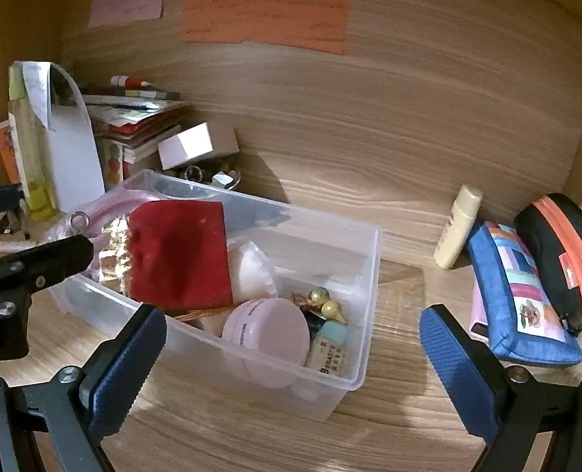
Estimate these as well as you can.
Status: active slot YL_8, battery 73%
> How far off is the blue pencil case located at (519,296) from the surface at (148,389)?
~0.315 m
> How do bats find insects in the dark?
Many bats use echolocation, making calls and listening for the echoes.
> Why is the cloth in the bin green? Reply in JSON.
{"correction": "The cloth in the bin is dark red, not green."}
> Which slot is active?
YL_8
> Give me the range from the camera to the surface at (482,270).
~0.275 m
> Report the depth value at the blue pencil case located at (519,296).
~0.222 m
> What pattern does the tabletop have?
Wood grain
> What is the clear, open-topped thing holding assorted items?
A plastic bin
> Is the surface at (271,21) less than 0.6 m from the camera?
yep
